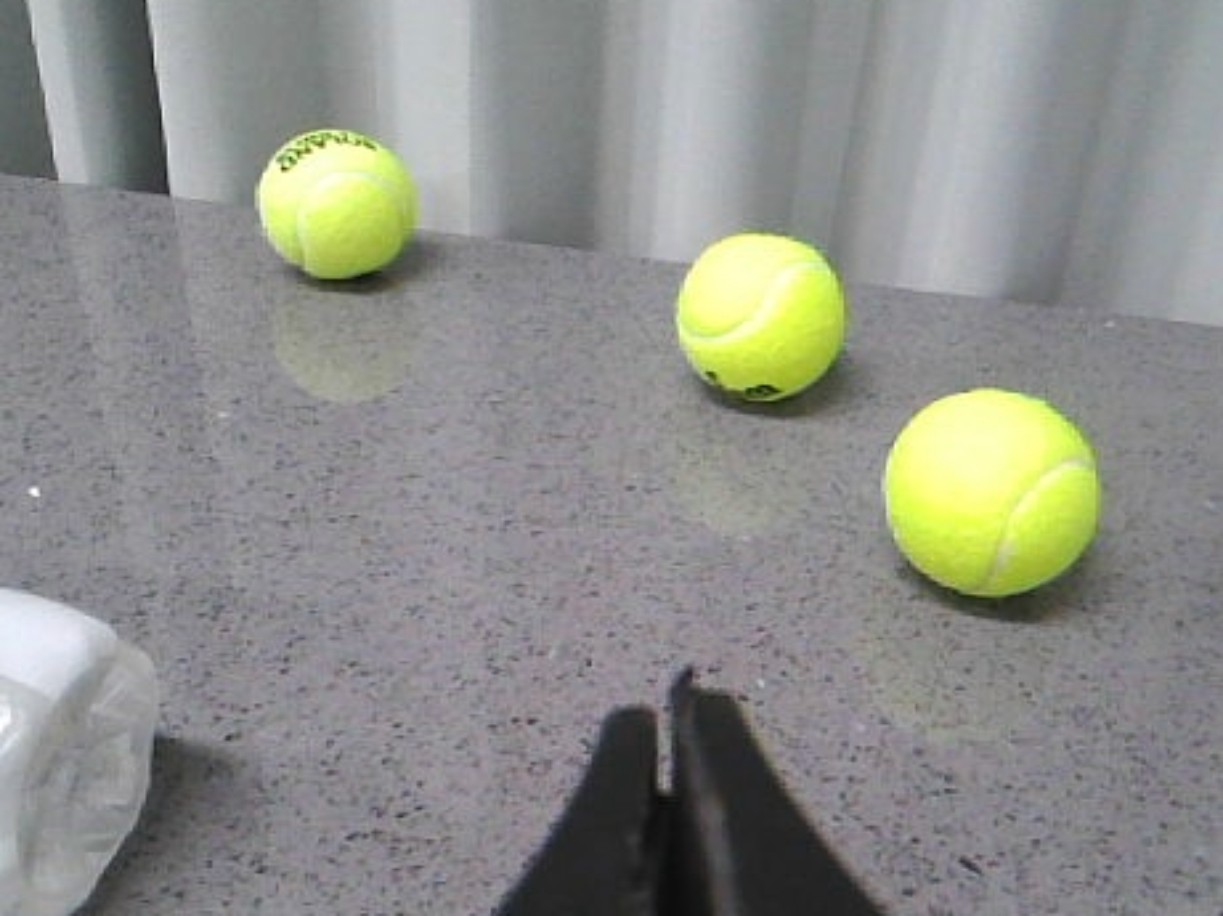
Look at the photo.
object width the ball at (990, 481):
6.5 centimetres.
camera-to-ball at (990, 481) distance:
39.6 centimetres.
